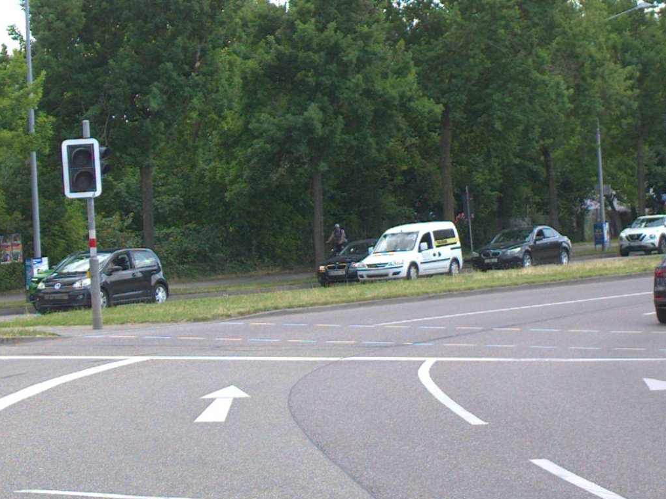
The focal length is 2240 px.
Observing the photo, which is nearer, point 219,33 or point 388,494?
point 388,494

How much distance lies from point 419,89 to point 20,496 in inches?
2383

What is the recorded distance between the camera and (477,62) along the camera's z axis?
256 ft

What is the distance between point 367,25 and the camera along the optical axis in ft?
240

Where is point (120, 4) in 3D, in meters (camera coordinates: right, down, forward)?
(-5.95, -6.83, 62.68)

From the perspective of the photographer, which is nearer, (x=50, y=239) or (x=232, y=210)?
(x=50, y=239)

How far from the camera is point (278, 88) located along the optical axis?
236 feet

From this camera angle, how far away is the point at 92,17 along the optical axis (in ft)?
205

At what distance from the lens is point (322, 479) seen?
549 inches

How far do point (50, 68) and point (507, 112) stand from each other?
2421cm

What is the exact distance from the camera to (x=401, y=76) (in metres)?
73.6

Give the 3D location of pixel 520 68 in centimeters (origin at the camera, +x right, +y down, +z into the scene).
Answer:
(655, -625, 7858)

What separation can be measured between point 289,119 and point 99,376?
46357mm

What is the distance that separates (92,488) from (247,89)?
5131cm

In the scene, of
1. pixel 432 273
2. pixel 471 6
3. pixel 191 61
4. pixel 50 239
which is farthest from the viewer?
pixel 471 6

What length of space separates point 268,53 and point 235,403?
5363 centimetres

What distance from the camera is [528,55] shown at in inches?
3074

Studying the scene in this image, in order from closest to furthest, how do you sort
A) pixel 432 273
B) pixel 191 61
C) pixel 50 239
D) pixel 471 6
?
pixel 432 273 → pixel 191 61 → pixel 50 239 → pixel 471 6

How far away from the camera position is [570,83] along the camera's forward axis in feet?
253

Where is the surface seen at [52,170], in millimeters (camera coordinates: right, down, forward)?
(-8657, -2433, 69014)

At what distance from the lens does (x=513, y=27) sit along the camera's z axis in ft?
258

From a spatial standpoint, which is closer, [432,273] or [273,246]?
[432,273]

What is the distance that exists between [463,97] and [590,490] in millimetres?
65118
